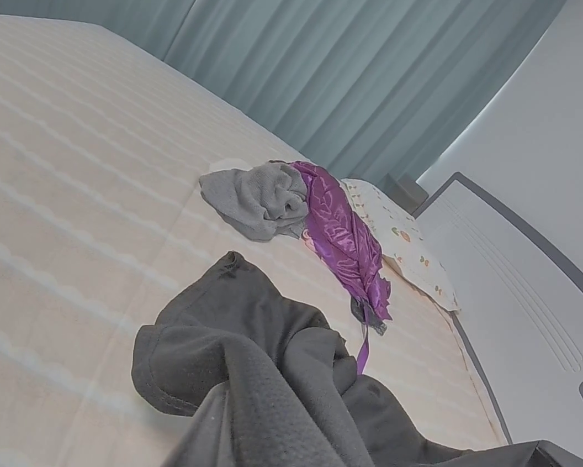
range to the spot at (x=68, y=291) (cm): 21.9
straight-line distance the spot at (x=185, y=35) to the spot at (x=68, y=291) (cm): 167.6
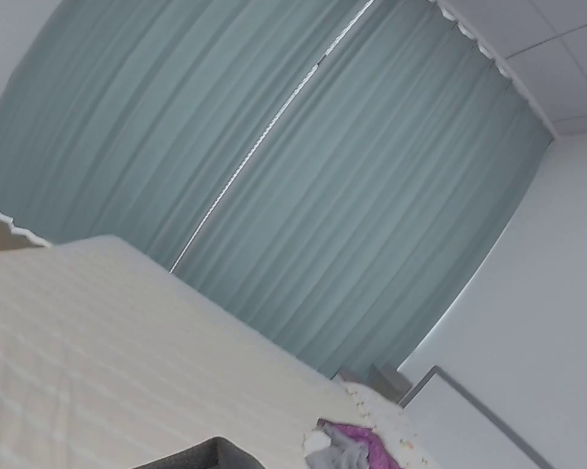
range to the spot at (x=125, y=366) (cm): 57.8
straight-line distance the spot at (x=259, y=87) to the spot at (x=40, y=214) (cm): 153.4
